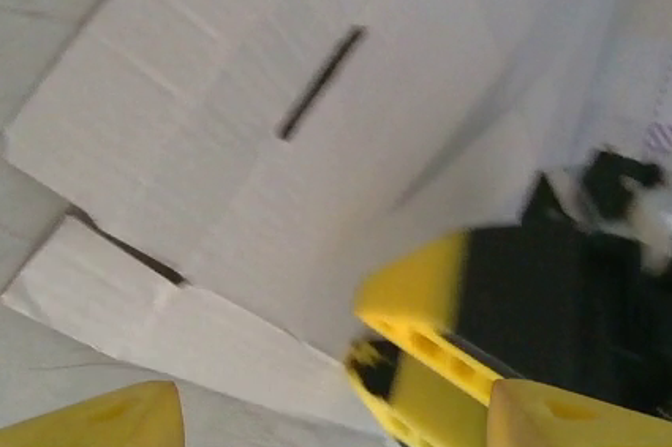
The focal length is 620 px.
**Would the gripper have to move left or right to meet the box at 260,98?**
left

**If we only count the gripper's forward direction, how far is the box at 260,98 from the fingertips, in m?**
0.11 m

